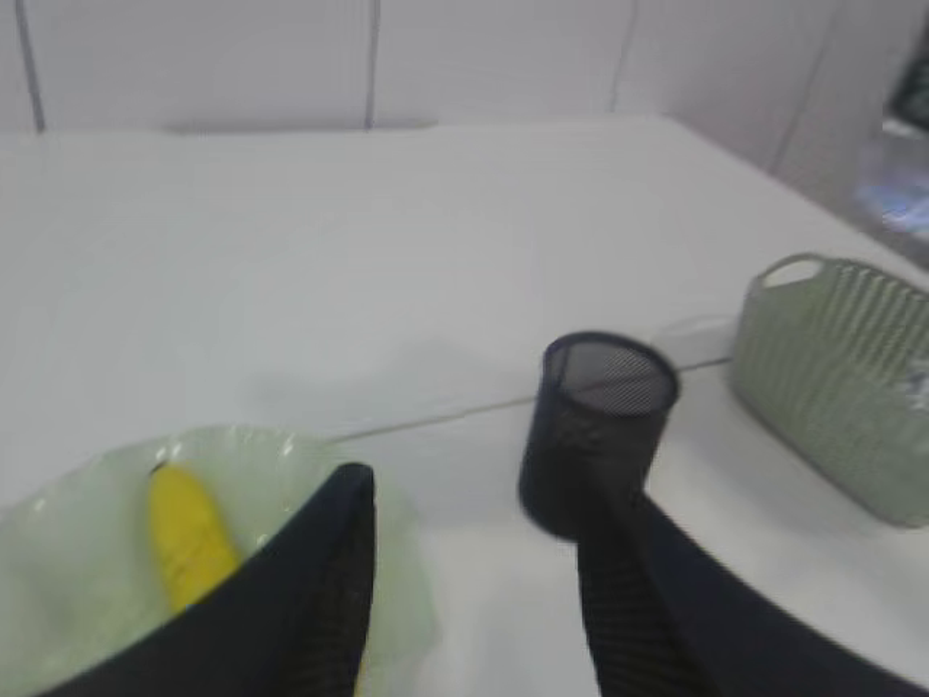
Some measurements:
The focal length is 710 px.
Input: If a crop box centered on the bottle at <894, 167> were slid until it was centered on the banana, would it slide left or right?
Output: left
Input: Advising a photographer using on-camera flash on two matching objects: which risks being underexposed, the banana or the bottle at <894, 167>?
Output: the banana
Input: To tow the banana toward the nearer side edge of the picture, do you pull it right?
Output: no
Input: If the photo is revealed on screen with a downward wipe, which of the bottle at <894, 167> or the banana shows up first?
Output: the bottle
